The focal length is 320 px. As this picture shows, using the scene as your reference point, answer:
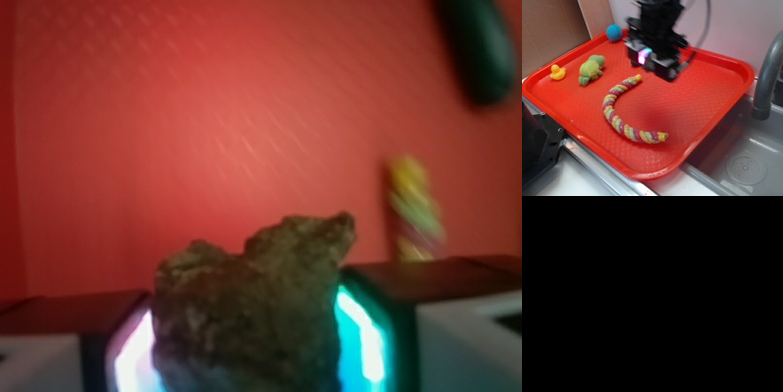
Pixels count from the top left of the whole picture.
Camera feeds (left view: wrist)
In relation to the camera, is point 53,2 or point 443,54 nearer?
point 53,2

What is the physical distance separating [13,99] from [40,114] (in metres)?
0.013

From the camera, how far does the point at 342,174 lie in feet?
0.502

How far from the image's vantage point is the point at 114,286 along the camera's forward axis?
13.4 cm

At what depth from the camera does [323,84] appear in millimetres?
148

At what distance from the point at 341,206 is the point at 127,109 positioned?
4.17 inches

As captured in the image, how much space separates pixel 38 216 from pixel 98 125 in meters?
0.046

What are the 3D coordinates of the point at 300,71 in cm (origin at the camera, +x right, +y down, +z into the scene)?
(1.8, -5.7, 14.6)

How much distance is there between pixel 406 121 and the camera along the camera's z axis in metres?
0.158

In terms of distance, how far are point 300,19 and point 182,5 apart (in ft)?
0.174

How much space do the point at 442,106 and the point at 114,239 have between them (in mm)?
171

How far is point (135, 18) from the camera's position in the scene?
0.130 meters

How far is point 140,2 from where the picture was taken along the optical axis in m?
0.130

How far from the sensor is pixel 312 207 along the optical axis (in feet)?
0.495

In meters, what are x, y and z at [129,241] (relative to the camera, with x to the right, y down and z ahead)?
(-0.057, 0.020, 0.135)

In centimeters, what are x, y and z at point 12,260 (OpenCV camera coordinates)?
(-10.3, 2.7, 12.3)

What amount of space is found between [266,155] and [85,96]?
81mm

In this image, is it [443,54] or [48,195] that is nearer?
[48,195]

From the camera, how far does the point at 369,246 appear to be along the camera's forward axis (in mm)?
156

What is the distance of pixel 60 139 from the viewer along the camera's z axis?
127mm
